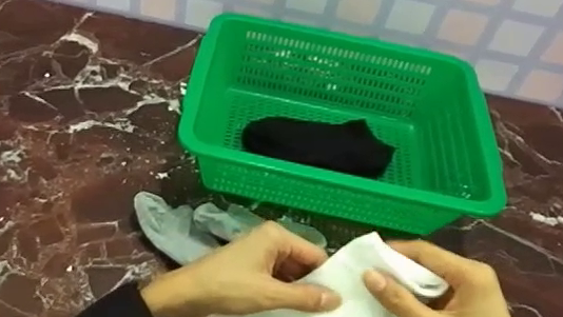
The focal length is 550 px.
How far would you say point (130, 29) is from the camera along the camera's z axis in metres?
0.860

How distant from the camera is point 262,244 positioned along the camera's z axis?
431 mm

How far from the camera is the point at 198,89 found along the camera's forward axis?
2.070 feet

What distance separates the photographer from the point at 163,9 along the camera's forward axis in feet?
2.947

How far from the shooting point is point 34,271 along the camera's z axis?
0.549 meters

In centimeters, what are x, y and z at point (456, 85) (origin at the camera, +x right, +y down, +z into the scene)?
(22.0, -9.4, 75.9)

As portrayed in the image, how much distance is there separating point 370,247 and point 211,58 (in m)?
0.353

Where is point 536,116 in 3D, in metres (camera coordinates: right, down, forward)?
(0.376, -0.063, 0.909)

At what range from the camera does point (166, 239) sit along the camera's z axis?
0.599 metres

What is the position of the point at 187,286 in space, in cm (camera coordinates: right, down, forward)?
(-6.8, 9.3, 39.9)

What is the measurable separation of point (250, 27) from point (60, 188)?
0.332 meters

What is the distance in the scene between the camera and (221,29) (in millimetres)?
719

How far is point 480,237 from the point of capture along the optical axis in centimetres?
72.4

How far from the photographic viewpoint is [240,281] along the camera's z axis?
0.411 meters
